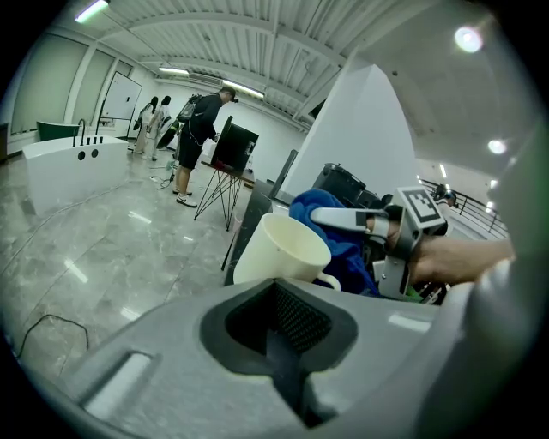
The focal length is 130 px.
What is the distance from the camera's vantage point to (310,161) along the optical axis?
48.21 inches

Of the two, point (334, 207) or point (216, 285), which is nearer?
point (334, 207)

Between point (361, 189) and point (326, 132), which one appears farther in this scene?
point (361, 189)

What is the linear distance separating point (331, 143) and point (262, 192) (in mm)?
1058

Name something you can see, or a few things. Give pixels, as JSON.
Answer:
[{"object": "cream ceramic mug", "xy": [280, 248]}]

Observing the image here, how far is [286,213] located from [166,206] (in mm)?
1740

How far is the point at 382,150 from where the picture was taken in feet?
6.139

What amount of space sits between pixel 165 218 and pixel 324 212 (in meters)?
1.757

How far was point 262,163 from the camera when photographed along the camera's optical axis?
4.561 m

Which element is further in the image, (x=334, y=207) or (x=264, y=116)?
(x=264, y=116)

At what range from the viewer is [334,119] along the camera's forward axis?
1056mm

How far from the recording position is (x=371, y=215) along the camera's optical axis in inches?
5.71

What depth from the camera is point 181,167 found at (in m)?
1.559

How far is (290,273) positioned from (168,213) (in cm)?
185.2

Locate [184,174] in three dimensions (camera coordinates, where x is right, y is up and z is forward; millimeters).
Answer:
(-1301, 627, 1589)

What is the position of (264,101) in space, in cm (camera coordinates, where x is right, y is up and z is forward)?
(-34.4, 400.0, 354.8)

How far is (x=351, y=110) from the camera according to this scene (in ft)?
3.320

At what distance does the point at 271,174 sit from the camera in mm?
4749
